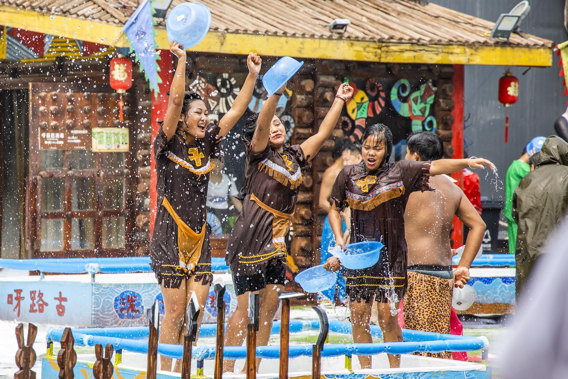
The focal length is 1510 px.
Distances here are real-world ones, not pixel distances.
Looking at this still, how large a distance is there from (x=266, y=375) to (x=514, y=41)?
12.4 m

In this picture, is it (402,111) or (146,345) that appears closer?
(146,345)

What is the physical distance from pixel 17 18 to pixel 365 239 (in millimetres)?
7495

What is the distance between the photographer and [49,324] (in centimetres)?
1556

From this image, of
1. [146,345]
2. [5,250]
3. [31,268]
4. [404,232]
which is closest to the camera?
[146,345]

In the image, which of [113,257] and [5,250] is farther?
[5,250]

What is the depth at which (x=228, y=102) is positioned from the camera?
754 inches

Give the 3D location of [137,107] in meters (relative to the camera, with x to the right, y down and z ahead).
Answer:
(-1.84, -1.03, 18.97)

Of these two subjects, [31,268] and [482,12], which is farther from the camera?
[482,12]

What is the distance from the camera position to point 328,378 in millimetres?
8648

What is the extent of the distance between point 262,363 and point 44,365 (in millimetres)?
2134

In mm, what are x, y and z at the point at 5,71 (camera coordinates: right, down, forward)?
(-3827, -1623, 20781)

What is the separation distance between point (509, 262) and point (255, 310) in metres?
12.3

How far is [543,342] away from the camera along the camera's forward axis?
317cm

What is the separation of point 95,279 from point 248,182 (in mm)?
6902

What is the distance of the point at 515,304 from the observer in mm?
13109

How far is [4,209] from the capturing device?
24.1 metres

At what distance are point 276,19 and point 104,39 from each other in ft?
9.79

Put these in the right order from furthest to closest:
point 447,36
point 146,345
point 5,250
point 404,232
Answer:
point 5,250, point 447,36, point 404,232, point 146,345

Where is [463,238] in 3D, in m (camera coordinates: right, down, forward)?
(2.61, 0.72, 21.98)

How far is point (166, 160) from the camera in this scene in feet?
30.2

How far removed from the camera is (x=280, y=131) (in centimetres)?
981

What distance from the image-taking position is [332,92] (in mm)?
19484
